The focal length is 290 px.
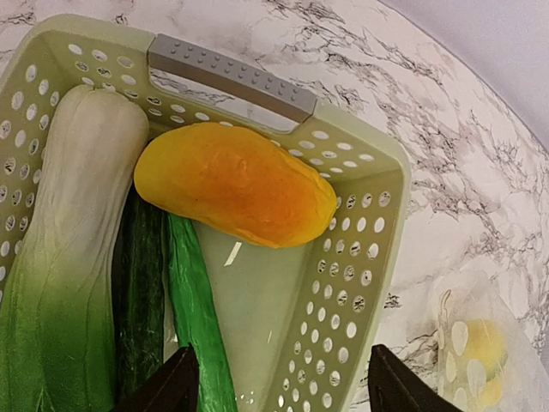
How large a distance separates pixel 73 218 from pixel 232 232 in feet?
0.276

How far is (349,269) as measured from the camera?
16.5 centimetres

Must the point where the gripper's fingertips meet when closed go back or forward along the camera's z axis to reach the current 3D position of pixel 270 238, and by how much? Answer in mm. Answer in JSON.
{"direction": "forward", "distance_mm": 65}

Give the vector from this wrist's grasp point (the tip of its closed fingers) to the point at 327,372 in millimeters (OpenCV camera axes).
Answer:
(26, 40, 55)

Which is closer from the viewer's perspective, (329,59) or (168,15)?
(168,15)

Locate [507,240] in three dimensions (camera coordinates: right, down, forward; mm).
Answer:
(328, 42, 328)

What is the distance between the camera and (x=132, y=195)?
15.1cm

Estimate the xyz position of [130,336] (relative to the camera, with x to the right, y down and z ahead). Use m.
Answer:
(-0.081, 0.068, 0.133)

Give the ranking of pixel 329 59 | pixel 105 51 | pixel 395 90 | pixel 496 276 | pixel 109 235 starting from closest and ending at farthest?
pixel 105 51 < pixel 109 235 < pixel 329 59 < pixel 395 90 < pixel 496 276

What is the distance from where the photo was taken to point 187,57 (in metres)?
0.107

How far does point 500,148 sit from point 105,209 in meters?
0.466

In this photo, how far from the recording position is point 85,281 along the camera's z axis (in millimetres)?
116

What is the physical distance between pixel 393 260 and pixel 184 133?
0.404 ft

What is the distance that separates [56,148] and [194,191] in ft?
0.261

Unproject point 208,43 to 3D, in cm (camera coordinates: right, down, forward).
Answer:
(-5.6, -13.0, 19.4)

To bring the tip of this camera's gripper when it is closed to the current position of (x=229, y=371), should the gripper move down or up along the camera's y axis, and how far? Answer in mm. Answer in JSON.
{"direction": "down", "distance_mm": 52}

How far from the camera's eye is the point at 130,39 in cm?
9.9

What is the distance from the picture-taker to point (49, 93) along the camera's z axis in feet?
0.376

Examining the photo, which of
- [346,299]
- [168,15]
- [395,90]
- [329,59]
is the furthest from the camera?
[395,90]

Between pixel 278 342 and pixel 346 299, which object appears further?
pixel 278 342

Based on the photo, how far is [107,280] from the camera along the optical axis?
0.431 ft

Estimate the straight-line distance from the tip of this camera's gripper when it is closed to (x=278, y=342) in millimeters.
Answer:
116

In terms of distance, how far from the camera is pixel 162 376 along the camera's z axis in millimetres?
71

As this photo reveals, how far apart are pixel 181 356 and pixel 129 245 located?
0.085m

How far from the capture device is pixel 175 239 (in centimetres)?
16.2

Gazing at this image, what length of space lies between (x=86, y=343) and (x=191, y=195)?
3.55 inches

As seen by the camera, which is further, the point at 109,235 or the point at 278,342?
the point at 278,342
